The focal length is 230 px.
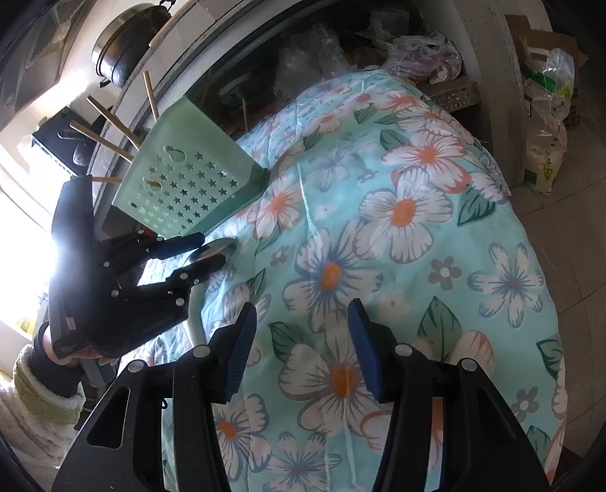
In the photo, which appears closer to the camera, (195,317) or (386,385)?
(386,385)

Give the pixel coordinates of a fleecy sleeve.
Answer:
(43, 406)

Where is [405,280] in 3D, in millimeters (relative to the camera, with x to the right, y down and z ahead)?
(56, 16, 116)

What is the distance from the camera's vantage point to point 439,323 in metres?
0.095

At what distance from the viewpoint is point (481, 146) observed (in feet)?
0.954

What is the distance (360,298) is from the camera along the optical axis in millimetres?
124

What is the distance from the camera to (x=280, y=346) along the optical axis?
0.134 m

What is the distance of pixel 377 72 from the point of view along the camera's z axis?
27.5 centimetres

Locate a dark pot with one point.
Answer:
(128, 49)

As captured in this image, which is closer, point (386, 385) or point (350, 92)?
point (386, 385)

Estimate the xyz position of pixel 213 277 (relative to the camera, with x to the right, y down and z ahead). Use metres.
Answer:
(-0.085, 0.027, 0.217)

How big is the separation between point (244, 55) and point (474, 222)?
35.43 inches

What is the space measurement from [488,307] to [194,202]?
29.5cm

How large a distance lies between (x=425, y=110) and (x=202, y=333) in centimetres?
30.2

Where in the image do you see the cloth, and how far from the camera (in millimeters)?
(397, 212), 138 millimeters

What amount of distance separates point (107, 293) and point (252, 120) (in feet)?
2.017

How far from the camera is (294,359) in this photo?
12.5cm

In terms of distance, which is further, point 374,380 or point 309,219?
point 309,219

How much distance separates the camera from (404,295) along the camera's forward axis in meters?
0.112

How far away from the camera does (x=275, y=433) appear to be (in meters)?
0.106
